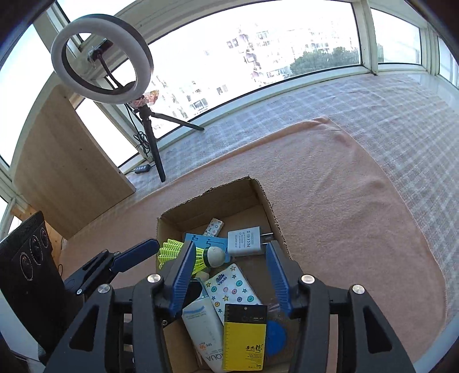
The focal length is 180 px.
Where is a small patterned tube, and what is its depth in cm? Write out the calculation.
Pixel: (213, 227)
Opposite edges: (209, 236), (218, 219)
Span in the image = sqrt((218 - 209)**2 + (236 - 219)**2) = 19 px
Physical span ~ 3.0 cm
Depth = focal length * physical span / span in the image = 180 * 3.0 / 19 = 28.4 cm
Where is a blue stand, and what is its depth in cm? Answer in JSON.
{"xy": [200, 240], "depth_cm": 26.3}
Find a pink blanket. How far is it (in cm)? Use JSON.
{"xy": [338, 200], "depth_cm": 23.5}
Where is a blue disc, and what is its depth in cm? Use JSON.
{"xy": [275, 334], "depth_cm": 15.8}
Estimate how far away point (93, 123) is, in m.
0.396
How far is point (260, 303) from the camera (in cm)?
17.8
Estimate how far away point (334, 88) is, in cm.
39.5
